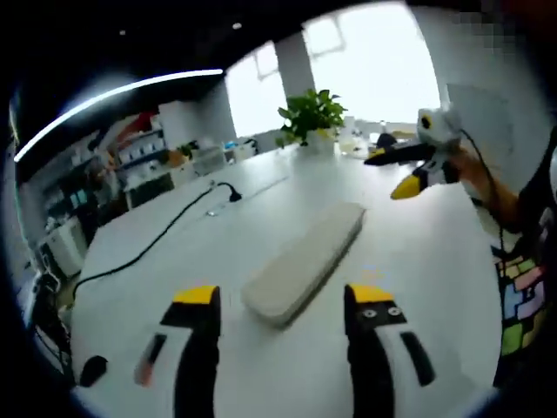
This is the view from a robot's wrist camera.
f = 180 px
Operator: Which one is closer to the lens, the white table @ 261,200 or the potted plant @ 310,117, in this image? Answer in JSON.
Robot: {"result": "white table"}
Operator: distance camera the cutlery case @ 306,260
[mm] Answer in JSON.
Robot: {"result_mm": 203}
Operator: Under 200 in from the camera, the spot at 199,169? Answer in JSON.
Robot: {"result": true}
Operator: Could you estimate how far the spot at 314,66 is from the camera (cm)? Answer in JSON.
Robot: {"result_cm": 215.6}
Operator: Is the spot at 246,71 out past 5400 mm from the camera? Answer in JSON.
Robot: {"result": false}
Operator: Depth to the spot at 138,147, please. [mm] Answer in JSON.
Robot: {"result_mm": 3221}
